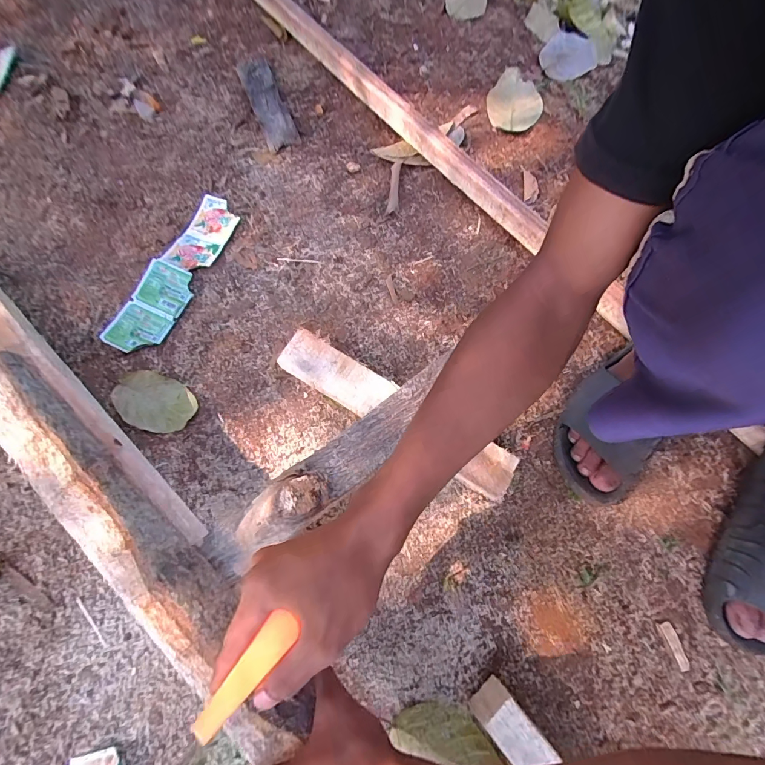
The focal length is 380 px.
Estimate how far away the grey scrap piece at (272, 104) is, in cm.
67.9
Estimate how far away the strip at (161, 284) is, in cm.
56.0
